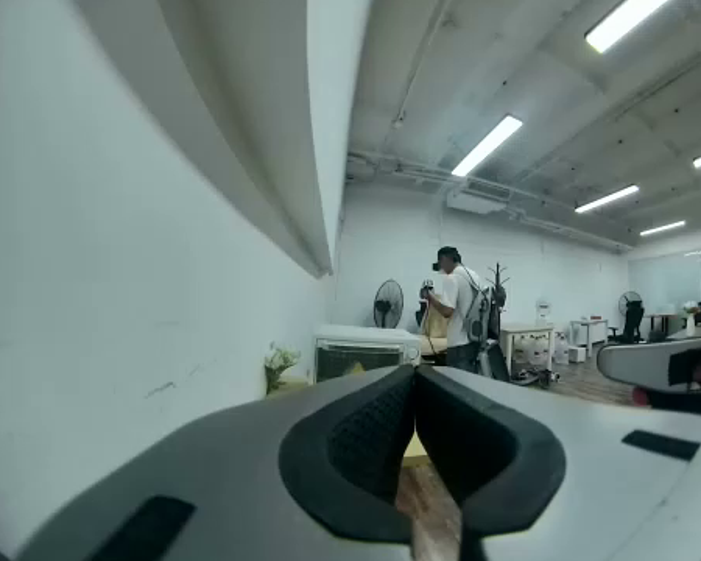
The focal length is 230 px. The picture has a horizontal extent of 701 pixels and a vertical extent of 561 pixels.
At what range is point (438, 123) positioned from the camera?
2.291 meters

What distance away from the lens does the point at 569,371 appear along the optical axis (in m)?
2.675

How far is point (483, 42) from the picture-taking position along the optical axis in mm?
1178

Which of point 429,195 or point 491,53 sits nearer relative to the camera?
point 491,53

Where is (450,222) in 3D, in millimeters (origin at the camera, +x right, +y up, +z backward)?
(1770, 1040, -3827)

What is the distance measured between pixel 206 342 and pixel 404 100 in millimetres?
2337

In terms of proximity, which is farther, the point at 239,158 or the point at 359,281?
the point at 359,281

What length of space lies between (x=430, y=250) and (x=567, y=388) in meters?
2.965

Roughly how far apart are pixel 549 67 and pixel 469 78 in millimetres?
809

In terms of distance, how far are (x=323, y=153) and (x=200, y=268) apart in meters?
0.475

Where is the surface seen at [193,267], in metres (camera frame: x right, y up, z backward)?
(-0.280, 0.018, -0.402)

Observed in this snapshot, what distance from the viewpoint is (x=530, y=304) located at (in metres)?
3.702

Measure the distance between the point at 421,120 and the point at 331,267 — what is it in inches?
80.24

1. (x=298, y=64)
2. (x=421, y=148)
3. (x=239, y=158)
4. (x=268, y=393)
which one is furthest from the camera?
(x=421, y=148)

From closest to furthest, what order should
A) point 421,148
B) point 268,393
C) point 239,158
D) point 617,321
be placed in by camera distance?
point 239,158
point 268,393
point 421,148
point 617,321

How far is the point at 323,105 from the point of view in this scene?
47.8 centimetres

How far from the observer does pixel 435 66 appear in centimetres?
154.6

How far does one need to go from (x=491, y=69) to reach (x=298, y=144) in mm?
2329

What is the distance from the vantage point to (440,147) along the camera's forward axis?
272.1cm

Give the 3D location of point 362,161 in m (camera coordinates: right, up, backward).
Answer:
(0.114, 1.689, -3.104)

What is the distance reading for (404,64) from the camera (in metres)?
1.514

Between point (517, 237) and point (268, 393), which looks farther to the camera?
point (517, 237)

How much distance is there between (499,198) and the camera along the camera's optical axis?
3.133 m
